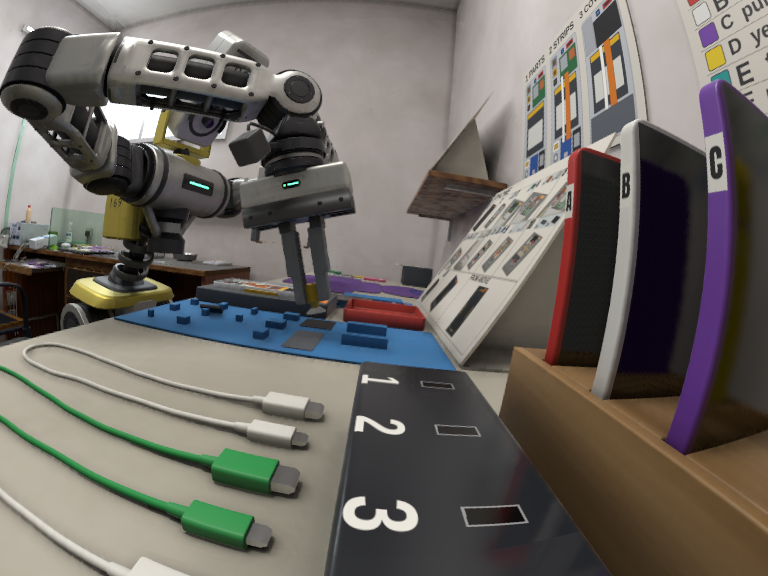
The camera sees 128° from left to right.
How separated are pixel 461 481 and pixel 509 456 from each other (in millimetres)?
22

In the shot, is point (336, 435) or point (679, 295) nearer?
point (679, 295)

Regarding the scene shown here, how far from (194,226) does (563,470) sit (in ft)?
7.030

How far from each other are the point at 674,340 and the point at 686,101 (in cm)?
31.5

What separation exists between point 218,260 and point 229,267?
1.021 feet

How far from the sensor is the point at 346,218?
6.005 feet

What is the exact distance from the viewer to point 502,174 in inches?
32.72

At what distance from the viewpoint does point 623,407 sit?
0.090 m

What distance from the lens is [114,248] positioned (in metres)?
1.823

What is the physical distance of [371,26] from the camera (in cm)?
172.0

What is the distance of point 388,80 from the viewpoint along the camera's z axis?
175.9cm

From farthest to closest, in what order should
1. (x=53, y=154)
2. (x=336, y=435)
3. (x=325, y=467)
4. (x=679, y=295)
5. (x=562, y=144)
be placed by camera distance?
(x=53, y=154) > (x=562, y=144) > (x=336, y=435) > (x=325, y=467) > (x=679, y=295)

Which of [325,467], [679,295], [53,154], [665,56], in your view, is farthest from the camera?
[53,154]

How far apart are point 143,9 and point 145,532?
3.113 m

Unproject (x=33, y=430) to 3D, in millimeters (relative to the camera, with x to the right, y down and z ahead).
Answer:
(-160, 65, 88)

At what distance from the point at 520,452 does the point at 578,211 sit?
0.105 meters

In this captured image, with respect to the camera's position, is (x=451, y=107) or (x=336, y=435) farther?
(x=451, y=107)

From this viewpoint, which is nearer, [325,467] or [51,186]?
[325,467]

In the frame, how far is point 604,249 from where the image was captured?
0.445 ft

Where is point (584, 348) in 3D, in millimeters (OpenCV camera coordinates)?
(93, 28, 140)

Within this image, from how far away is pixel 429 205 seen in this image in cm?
118.9

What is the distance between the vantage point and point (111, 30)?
161.7cm

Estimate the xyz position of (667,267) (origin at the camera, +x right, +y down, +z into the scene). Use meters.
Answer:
(0.103, -0.007, 0.094)
